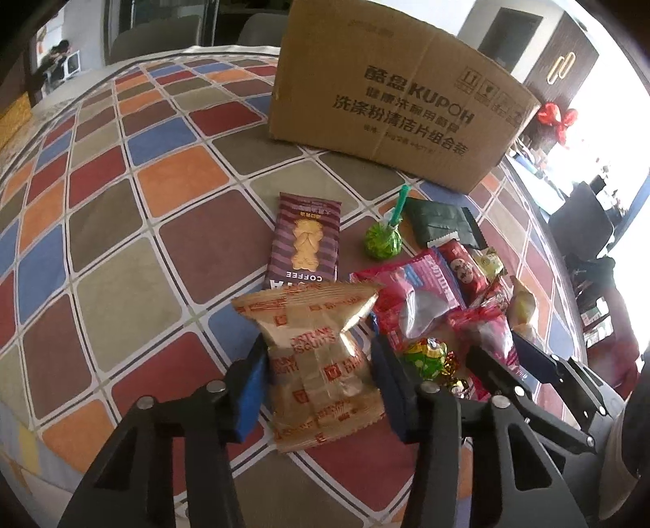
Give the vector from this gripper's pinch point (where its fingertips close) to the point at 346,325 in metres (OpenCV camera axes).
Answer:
(0.011, -0.015, -0.029)

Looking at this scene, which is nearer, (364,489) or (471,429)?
(471,429)

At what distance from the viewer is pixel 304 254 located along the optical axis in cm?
14.7

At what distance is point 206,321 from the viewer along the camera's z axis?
123 millimetres

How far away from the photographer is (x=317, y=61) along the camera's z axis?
5.28 inches

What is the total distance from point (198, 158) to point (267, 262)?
12.2cm

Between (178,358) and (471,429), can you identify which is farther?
(178,358)

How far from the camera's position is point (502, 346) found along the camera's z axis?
0.127 meters

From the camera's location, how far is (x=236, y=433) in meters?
0.062

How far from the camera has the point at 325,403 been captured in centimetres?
9.8

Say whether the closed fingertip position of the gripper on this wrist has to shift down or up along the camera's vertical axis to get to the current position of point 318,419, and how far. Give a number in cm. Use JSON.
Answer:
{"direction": "down", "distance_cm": 2.9}

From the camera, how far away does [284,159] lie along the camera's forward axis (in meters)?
0.198

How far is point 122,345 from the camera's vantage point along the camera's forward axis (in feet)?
0.336

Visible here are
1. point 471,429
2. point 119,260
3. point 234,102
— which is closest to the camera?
point 471,429

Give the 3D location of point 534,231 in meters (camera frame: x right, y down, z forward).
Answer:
(0.330, -0.070, 0.279)

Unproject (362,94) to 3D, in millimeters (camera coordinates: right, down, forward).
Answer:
(32, -144, 157)

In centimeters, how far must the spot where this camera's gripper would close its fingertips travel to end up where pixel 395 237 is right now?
7.9

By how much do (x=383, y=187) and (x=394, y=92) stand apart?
3.45 inches

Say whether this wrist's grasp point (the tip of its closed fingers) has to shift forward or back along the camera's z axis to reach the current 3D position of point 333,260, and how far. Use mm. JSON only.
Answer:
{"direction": "forward", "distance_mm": 20}

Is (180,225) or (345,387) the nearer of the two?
(345,387)

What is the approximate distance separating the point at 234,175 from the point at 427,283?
6.38 inches

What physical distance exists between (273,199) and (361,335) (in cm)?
11.2

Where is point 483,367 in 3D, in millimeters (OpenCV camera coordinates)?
(95, 54, 117)

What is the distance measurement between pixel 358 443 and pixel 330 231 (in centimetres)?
12.7

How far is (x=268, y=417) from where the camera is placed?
10.8cm

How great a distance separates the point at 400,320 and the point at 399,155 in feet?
0.522

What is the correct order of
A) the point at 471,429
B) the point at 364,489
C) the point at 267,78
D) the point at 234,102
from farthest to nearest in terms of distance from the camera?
the point at 267,78 > the point at 234,102 > the point at 364,489 > the point at 471,429
